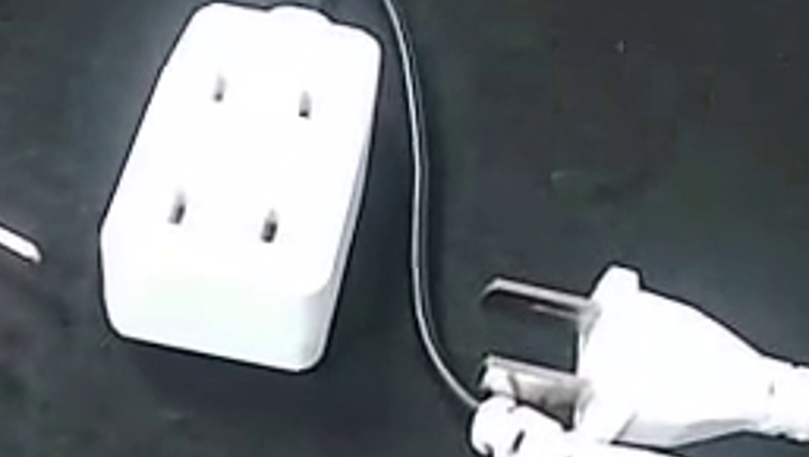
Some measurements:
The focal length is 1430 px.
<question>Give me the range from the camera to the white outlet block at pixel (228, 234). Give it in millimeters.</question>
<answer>179 millimeters</answer>
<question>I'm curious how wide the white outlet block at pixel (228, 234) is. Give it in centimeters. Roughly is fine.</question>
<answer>3 centimeters</answer>
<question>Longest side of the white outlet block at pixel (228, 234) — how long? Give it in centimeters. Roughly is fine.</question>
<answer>5 centimeters</answer>
